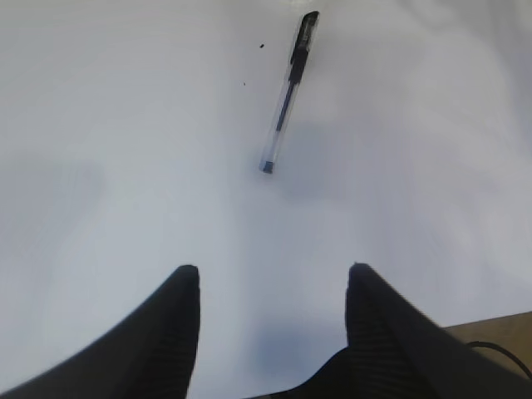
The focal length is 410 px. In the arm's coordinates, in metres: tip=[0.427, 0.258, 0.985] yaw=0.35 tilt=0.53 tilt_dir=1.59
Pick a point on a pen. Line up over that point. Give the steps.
Pen: at (302, 47)
Spot straight below the gripper: (219, 259)
Gap right in the image: about 0.066 m
Gap up in the image: about 0.181 m
Image right, in the arm's axes = (cos(yaw), sin(yaw)) = (cos(0.35), sin(0.35)) = (0.939, 0.343)
Image up, in the arm's axes = (-sin(yaw), cos(yaw)) = (-0.343, 0.939)
Move = gap right * image right + gap up * image up = 0.066 * (0.939, 0.343) + 0.181 * (-0.343, 0.939) = (0.000, 0.193) m
Goal = tip + move = (0.427, 0.258) + (0.000, 0.193) = (0.427, 0.451) m
Length of the move = sqrt(0.000^2 + 0.193^2) = 0.193 m
Lined up before moving (within 0.02 m)? 0.193 >= 0.02, so no
